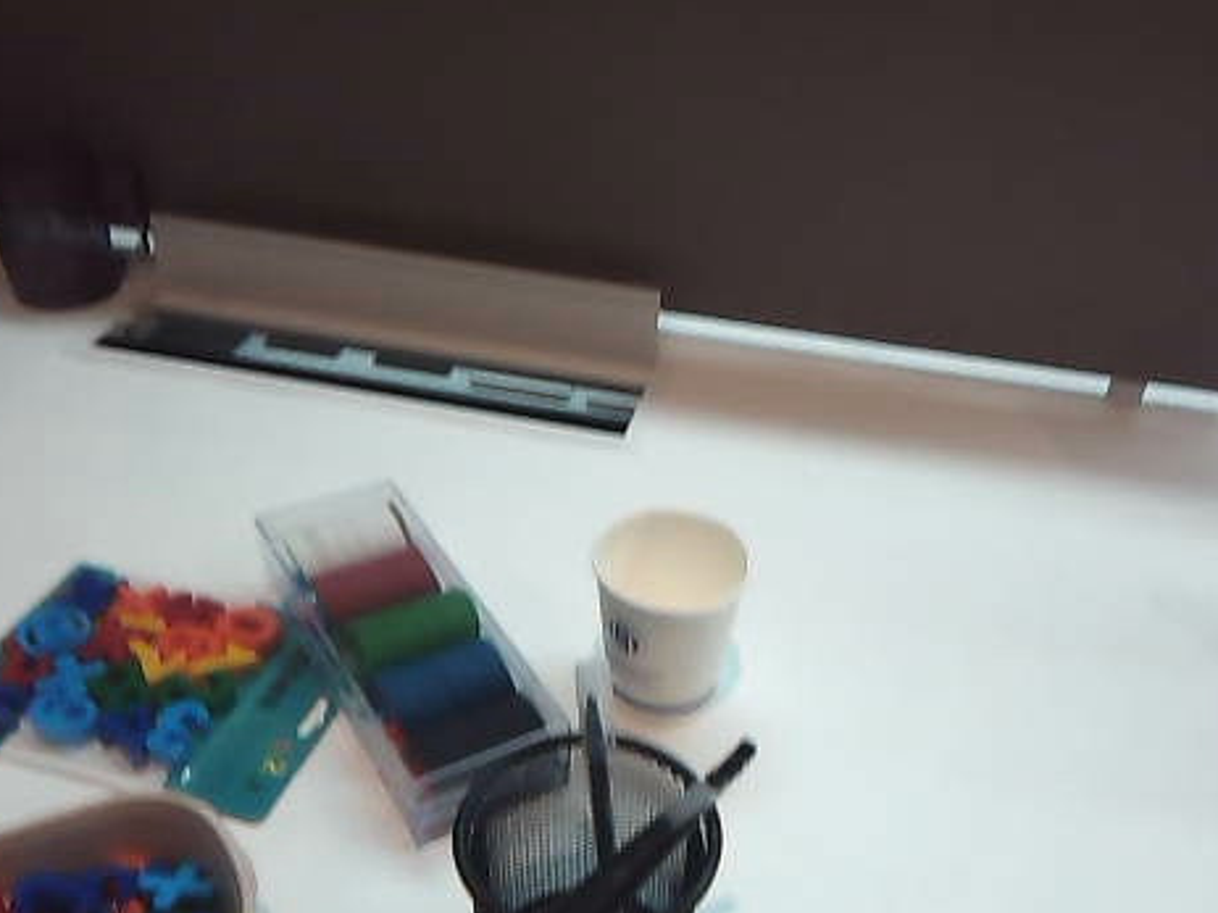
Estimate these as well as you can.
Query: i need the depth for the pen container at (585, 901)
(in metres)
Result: approx. 0.422 m
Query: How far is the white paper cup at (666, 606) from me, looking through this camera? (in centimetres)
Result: approx. 54.3 cm
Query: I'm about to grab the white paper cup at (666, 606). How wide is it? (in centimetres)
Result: approx. 6.1 cm
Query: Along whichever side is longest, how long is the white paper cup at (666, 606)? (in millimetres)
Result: approx. 95 mm
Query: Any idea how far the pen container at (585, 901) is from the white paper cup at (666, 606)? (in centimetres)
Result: approx. 16.2 cm
